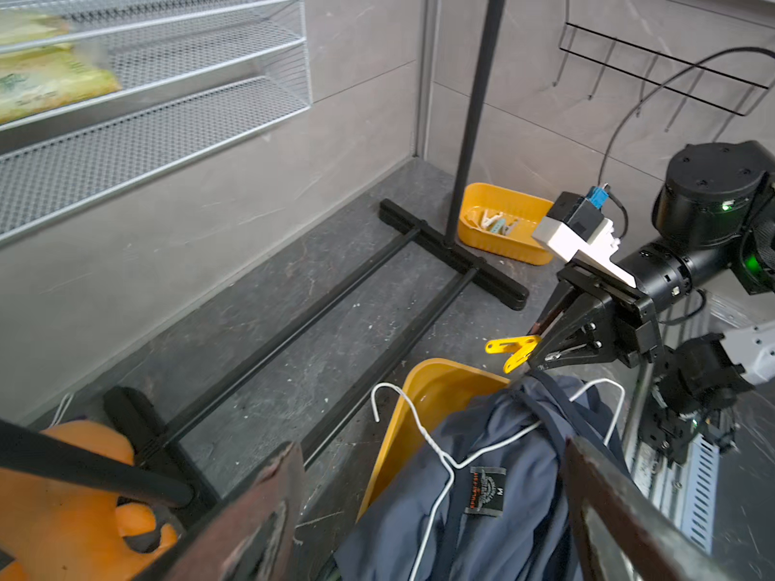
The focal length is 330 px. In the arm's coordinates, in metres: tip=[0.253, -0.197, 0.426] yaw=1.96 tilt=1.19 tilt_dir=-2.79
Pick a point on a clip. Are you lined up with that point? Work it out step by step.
Clip: at (514, 347)
Spot straight below the gripper: (405, 545)
Offset right in the image ≈ 0.092 m
Offset up in the image ≈ 0.131 m
Image right, in the arm's axes = (cos(yaw), sin(yaw)) = (cos(1.96), sin(1.96)) = (-0.379, 0.925)
Image up, in the arm's axes = (-sin(yaw), cos(yaw)) = (-0.925, -0.379)
Move = offset right × image right + offset up × image up = 0.092 × (-0.379, 0.925) + 0.131 × (-0.925, -0.379) = (-0.156, 0.035) m
Target = tip + move = (0.253, -0.197) + (-0.156, 0.035) = (0.097, -0.162) m
Distance to move = √((-0.156)² + 0.035²) = 0.160 m
Lined up (within 0.02 m)? 0.160 ≥ 0.02, so no
